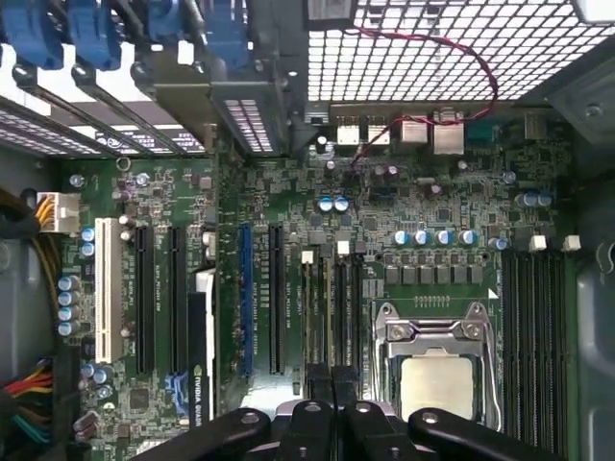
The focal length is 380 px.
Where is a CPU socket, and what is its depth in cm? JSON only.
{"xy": [437, 375], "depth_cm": 22.8}
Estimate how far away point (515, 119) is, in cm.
22.1
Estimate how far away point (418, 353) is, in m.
0.229
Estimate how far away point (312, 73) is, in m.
0.167
